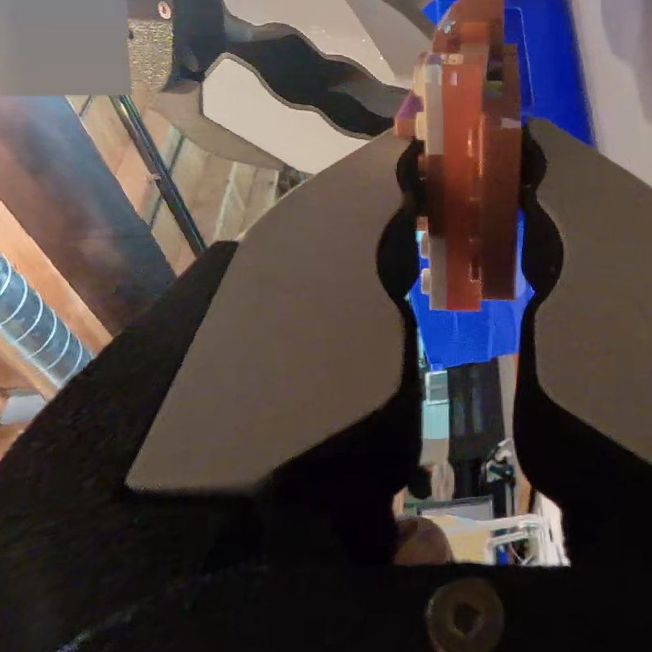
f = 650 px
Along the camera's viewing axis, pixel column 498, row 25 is 12 cm out.
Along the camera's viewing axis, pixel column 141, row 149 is 474 cm out.
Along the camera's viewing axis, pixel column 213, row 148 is 24 cm out.
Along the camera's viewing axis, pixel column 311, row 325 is 8 cm out.
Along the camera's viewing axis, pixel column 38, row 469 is 8 cm out.
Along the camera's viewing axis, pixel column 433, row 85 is 10 cm out.
